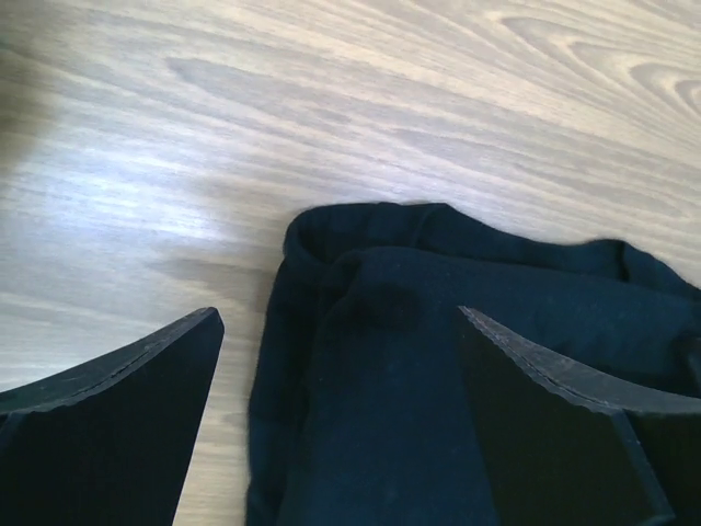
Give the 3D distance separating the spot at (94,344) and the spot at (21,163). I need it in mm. Around 86 mm.
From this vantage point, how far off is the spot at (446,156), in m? Around 0.231 m.
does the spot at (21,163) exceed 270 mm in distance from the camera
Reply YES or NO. NO.
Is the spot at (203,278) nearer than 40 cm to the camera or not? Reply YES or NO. YES.
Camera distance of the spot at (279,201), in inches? Around 8.4 in.
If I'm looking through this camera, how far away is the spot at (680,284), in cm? Around 26.8 cm.
